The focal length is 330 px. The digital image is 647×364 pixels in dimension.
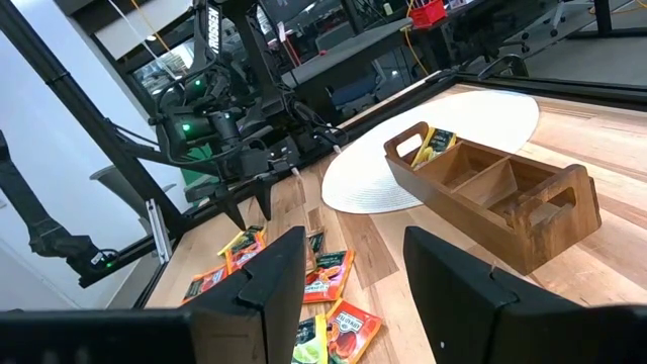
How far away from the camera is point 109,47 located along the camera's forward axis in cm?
355.3

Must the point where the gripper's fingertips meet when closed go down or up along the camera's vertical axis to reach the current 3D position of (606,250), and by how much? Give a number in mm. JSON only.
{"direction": "down", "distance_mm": 33}

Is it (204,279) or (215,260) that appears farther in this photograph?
(215,260)

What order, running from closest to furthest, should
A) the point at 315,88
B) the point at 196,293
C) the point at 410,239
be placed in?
1. the point at 410,239
2. the point at 196,293
3. the point at 315,88

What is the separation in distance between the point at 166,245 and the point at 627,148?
0.775 metres

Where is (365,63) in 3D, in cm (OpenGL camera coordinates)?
(11.9, 39.8, -109.3)

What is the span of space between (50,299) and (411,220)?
107.50 inches

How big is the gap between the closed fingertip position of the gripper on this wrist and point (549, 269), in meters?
0.226

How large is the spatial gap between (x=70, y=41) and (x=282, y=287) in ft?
13.310

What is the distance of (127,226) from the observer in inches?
106.82

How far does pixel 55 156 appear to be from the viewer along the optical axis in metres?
2.391

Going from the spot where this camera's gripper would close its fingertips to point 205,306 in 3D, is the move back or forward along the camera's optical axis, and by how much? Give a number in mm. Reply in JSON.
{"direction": "back", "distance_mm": 52}

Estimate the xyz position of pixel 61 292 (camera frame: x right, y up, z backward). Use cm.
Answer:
(-180.4, -73.7, -218.2)

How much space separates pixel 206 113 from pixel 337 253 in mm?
314

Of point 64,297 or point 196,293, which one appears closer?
point 196,293

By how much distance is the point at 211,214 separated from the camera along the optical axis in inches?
30.92

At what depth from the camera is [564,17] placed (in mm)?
3593

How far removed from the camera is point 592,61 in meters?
2.835

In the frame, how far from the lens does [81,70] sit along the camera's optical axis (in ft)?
10.076

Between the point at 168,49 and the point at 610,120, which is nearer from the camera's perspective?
the point at 610,120

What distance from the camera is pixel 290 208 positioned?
1.961 feet

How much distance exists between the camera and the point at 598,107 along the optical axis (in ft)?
1.317

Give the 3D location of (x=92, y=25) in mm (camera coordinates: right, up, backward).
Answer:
(-2523, 1669, -3454)

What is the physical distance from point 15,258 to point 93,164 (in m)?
0.837

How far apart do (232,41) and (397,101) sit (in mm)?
405

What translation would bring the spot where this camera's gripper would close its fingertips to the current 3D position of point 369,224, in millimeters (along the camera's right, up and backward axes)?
(42, -37, -324)

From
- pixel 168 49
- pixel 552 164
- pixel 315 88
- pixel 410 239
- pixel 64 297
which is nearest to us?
pixel 410 239
